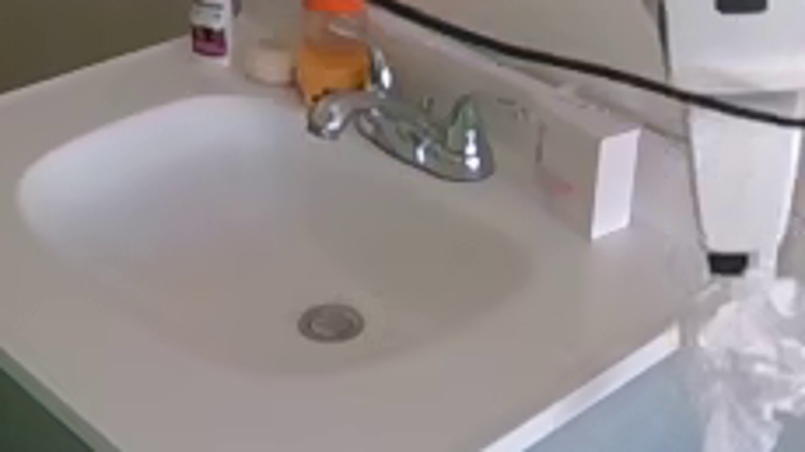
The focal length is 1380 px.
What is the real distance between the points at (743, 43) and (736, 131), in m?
0.037
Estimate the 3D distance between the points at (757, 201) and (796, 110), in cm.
4.3
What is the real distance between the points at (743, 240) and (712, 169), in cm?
3.9
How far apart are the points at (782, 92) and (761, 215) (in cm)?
5.4
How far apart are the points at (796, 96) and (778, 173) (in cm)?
3.3
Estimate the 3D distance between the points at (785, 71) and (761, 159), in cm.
3.9
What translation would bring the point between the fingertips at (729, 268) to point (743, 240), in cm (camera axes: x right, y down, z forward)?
-2.4, -1.0, -14.2
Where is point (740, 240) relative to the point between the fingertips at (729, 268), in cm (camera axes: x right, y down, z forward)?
-2.5, -1.0, -14.2
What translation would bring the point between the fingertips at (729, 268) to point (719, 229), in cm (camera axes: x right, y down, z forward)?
-3.5, -1.5, -14.4
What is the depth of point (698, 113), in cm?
58.2
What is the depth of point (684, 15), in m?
0.580
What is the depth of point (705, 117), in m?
0.581
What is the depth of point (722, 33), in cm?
57.1
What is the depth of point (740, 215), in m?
0.600
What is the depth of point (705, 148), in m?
0.585
